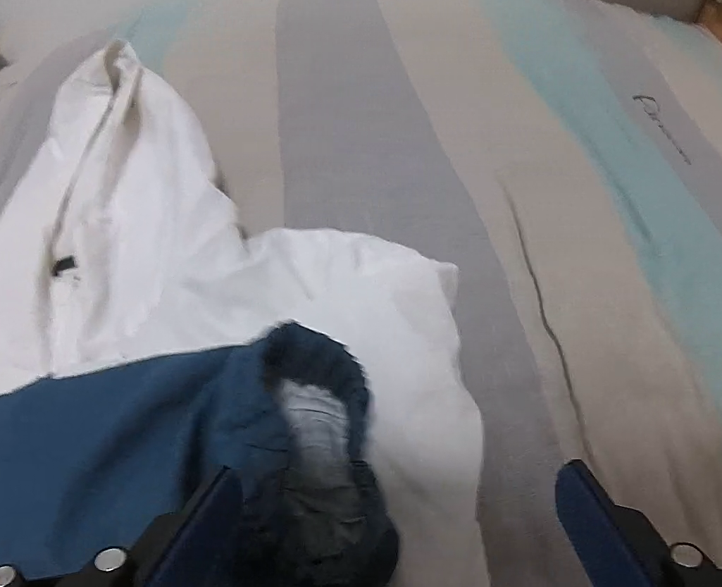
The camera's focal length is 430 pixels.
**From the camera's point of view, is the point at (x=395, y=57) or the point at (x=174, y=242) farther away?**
The point at (x=395, y=57).

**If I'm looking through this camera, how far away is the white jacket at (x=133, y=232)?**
About 26.9 centimetres.

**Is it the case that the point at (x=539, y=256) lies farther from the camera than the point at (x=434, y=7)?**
No.

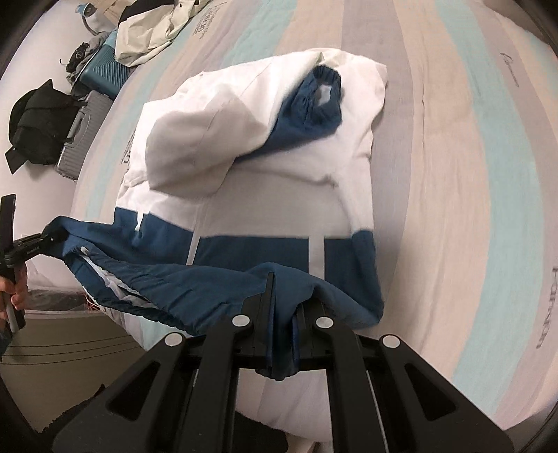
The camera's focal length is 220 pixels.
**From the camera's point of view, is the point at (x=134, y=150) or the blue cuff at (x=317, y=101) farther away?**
The point at (x=134, y=150).

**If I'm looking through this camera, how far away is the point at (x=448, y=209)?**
About 22.5 centimetres.

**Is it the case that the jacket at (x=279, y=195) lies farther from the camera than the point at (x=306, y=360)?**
Yes.

